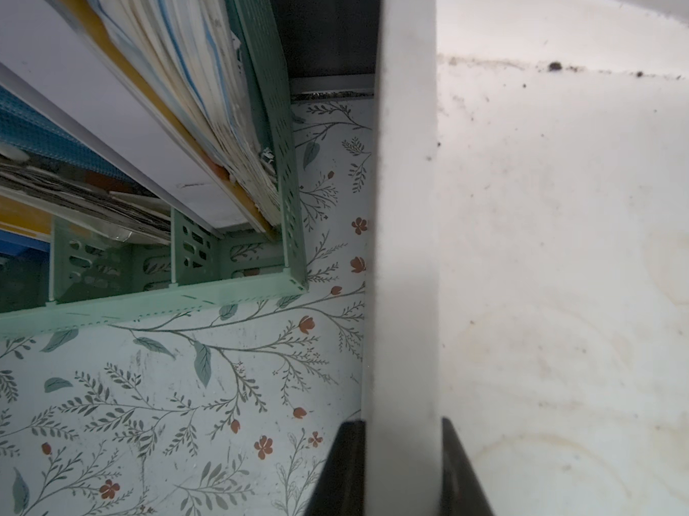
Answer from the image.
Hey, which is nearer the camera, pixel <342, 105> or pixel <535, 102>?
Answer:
pixel <535, 102>
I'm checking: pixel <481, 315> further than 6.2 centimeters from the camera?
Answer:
yep
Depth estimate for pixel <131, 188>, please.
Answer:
28.8 centimeters
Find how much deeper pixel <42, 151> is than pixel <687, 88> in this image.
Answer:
9.7 centimeters
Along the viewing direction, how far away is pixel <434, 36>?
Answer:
8.7 centimeters
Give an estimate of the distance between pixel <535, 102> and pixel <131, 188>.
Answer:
28.9 centimeters
